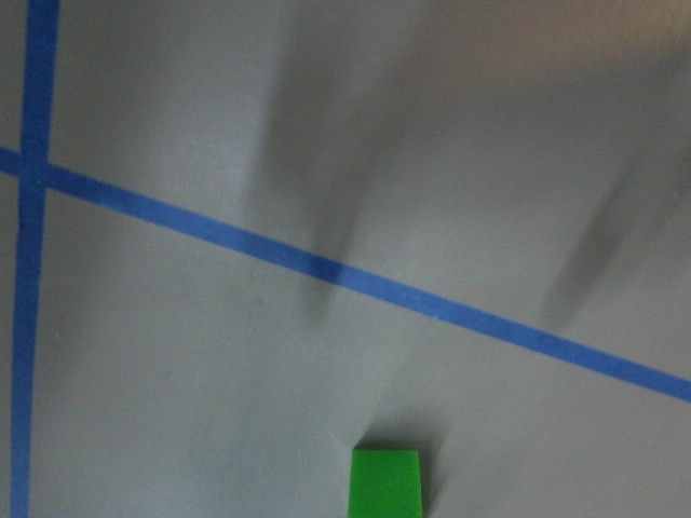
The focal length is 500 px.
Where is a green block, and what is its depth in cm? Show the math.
Pixel: (384, 475)
Edge pixels: (350, 483), (420, 483)
Apparent size = 420 - 350 = 70 px
Actual size ~ 3.0 cm
Depth = focal length * actual size / apparent size = 500 * 3.0 / 70 = 21.4 cm
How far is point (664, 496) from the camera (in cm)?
23.7
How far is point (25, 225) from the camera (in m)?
0.19
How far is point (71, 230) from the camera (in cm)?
19.1
